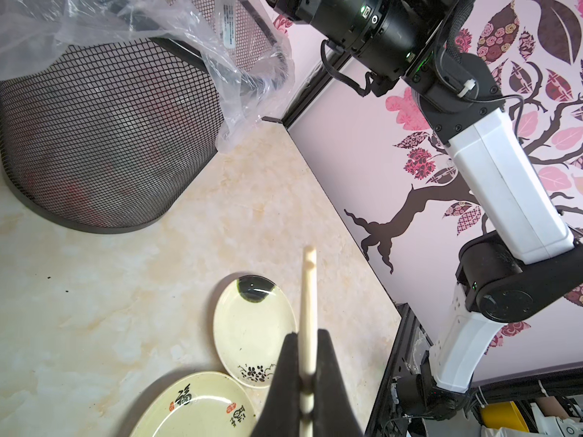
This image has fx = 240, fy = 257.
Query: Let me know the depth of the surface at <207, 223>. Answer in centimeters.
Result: 43.4 cm
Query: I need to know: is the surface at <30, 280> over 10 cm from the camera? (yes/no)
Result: yes
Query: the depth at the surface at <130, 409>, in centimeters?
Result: 26.1 cm
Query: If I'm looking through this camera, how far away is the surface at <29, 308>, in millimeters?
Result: 249 mm
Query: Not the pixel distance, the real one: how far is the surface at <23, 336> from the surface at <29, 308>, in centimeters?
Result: 2.4 cm
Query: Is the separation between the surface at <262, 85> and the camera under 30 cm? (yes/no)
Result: yes
